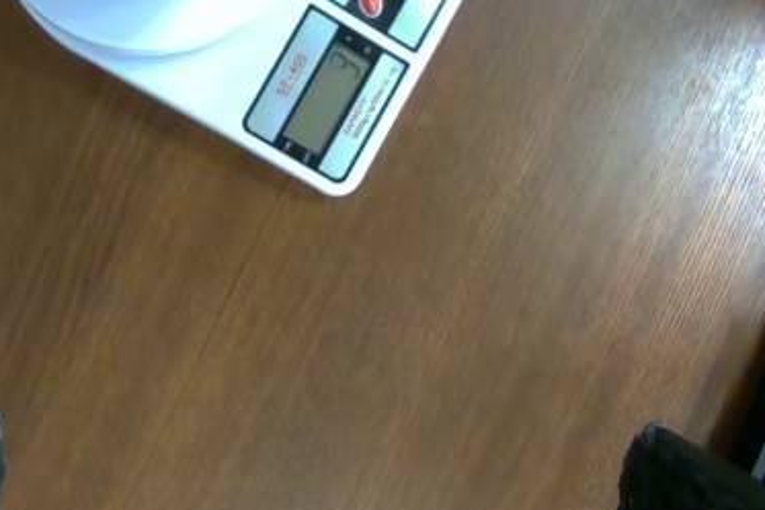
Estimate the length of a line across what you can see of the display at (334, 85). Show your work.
Actual size ≈ 5.1 cm
Edge pixels: (301, 143), (354, 51)
Apparent size = √((354 - 301)² + (143 - 51)²) = 106 px
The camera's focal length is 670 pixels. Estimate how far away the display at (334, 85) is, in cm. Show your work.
Depth = focal length · actual size / apparent size = 670 · 5.1 / 106 = 32.2 cm
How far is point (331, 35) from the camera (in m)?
0.316
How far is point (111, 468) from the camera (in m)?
0.324
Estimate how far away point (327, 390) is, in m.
0.327
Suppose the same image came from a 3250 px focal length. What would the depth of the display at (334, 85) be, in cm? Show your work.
Depth = focal length · actual size / apparent size = 3250 · 5.1 / 106 = 156.4 cm
